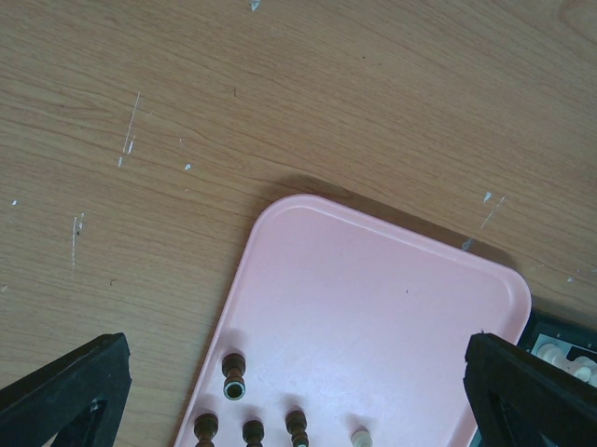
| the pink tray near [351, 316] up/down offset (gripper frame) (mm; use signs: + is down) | 98 |
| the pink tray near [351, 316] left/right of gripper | right |
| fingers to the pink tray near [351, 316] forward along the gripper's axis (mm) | 139 |
